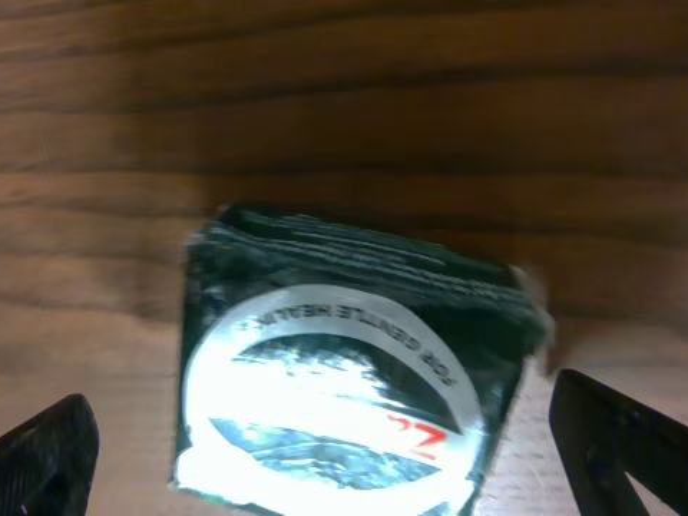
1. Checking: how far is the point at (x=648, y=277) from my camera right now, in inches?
3.9 inches
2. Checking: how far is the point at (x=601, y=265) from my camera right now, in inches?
3.9 inches
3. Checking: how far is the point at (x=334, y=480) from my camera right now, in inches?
3.7 inches
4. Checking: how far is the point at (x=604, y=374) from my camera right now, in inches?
4.2 inches
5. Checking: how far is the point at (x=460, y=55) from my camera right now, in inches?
3.5 inches
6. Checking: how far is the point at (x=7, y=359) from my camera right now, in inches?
4.8 inches
